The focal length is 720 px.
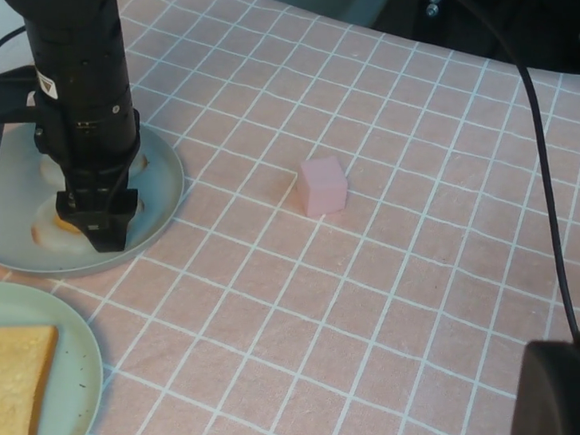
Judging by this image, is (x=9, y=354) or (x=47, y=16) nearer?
(x=47, y=16)

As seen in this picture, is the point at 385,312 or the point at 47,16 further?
the point at 385,312

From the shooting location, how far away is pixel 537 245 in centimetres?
64.6

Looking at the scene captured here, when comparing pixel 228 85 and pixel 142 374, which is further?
pixel 228 85

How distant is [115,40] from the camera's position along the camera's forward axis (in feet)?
1.55

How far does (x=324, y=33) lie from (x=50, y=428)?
567 mm

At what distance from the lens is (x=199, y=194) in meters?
0.66

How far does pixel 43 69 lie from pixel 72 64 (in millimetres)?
24

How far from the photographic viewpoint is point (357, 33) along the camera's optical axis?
0.88 m

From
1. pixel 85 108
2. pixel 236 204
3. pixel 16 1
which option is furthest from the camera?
pixel 236 204

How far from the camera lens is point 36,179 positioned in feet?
2.16

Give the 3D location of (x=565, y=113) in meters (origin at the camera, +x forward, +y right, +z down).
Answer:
(0.787, 0.300, -0.113)

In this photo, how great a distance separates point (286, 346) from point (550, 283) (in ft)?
0.78

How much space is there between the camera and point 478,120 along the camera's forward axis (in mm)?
769

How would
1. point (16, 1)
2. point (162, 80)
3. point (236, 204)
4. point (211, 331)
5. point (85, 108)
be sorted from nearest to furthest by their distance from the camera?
1. point (16, 1)
2. point (85, 108)
3. point (211, 331)
4. point (236, 204)
5. point (162, 80)

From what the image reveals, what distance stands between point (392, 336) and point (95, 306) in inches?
9.24

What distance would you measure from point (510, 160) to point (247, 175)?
0.27 m

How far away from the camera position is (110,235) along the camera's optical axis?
1.909 ft

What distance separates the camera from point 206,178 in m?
0.68

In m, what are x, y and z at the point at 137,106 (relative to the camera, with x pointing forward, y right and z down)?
(0.748, -0.158, -0.115)

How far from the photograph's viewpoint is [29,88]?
0.52 m

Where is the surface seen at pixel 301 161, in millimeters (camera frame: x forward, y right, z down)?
(706, 11, -55)

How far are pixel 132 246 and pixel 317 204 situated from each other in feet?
0.54
